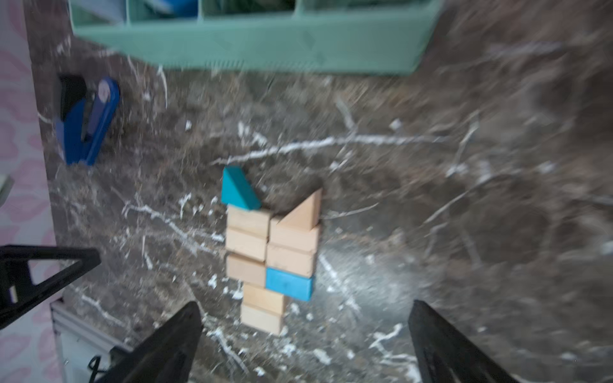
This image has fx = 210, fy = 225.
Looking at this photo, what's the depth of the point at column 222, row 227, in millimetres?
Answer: about 306mm
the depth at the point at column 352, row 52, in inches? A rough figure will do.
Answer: about 7in
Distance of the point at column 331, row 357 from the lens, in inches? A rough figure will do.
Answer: about 11in
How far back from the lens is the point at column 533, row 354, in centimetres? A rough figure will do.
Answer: about 21cm
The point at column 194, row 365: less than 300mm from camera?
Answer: nope
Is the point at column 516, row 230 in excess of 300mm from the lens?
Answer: nope
